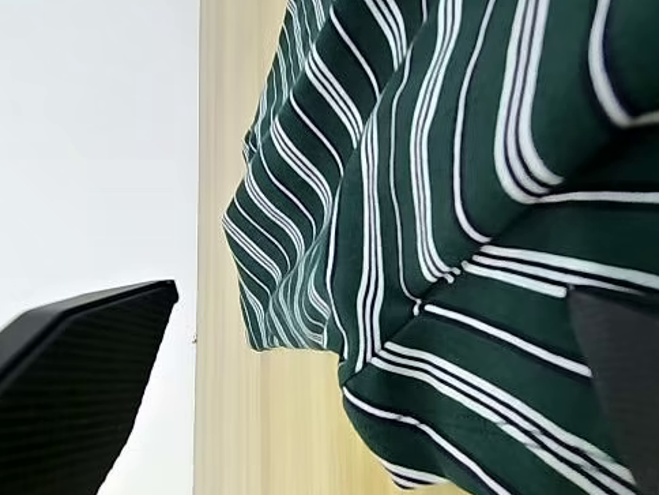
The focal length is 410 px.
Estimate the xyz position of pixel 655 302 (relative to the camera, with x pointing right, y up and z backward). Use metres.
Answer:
(0.053, -0.009, -0.064)

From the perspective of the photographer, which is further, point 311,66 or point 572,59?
point 311,66

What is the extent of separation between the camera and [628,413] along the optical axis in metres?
0.063

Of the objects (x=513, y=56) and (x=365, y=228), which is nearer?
(x=513, y=56)

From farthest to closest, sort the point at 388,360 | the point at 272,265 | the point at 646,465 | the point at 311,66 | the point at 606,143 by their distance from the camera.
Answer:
the point at 272,265, the point at 311,66, the point at 388,360, the point at 606,143, the point at 646,465

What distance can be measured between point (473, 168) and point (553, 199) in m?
0.023

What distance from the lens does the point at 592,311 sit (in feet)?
0.239

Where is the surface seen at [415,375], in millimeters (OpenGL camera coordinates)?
(30, -44, -139)

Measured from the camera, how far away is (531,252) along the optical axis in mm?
102

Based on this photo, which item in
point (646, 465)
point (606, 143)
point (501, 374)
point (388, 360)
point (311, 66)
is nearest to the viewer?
point (646, 465)

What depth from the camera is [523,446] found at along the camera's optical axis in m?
0.107

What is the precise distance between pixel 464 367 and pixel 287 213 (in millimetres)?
153

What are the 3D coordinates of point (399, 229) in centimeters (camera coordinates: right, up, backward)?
(2.5, 0.6, -14.4)

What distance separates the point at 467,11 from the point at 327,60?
0.085 metres

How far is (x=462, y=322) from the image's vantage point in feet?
0.403

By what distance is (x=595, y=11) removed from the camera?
78 millimetres

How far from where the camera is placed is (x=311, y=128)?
0.213 m

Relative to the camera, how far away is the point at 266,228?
0.887 feet

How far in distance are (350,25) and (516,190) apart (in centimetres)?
11.7

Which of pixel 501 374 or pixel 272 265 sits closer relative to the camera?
pixel 501 374

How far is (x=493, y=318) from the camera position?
0.114 meters

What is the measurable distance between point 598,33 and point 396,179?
0.074 meters

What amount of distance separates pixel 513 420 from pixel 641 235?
59 millimetres
